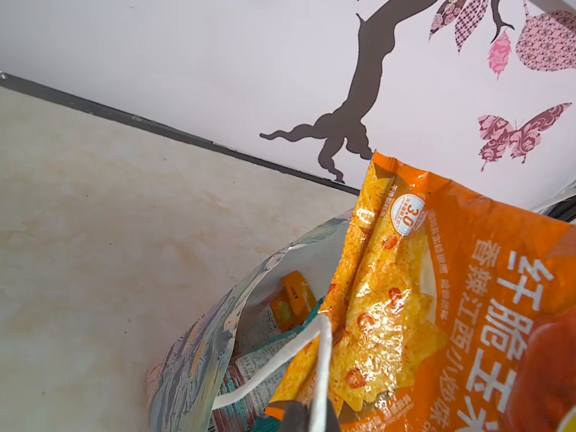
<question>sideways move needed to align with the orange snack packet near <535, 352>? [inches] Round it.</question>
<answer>3 in to the right</answer>
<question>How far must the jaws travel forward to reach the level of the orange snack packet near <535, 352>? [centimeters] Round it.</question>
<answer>~3 cm</answer>
